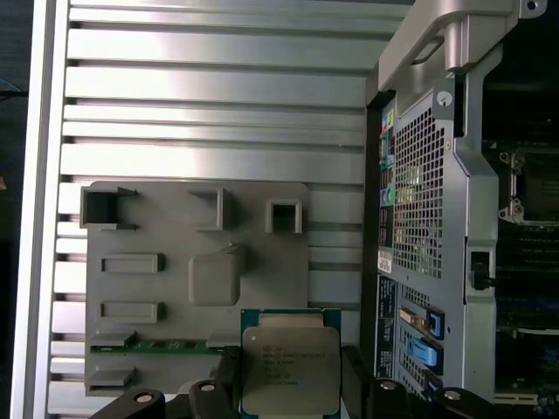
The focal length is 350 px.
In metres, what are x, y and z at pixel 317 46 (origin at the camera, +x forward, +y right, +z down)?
(0.353, 0.038, -0.172)

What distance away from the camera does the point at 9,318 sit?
1158mm

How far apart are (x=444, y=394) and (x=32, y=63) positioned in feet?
1.46

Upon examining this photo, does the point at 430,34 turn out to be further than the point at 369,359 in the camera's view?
No

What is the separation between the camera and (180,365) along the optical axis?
0.34 metres

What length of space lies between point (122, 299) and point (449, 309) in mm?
290

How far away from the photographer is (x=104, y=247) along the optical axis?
0.34m

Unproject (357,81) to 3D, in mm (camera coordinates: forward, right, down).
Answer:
(353, 79, -136)

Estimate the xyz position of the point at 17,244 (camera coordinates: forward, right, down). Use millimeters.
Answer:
(1167, -899, 106)

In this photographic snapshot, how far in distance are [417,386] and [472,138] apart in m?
0.20

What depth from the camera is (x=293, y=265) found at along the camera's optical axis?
0.34 metres

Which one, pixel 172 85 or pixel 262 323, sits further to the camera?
pixel 172 85

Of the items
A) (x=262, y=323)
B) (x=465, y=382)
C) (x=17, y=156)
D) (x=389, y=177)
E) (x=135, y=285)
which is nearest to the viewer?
(x=262, y=323)

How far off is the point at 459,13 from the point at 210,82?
23.8 cm

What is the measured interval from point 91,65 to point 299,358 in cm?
36.1

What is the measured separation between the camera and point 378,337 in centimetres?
32.7

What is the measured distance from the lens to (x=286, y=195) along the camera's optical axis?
34.4 centimetres

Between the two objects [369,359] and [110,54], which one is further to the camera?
[110,54]

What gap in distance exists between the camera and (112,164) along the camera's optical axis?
0.35 metres

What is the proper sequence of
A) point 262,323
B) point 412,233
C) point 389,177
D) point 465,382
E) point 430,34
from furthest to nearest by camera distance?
point 389,177 → point 412,233 → point 430,34 → point 465,382 → point 262,323

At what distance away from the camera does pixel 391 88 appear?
0.962ft

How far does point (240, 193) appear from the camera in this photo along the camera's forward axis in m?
0.34

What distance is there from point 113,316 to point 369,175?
0.28m
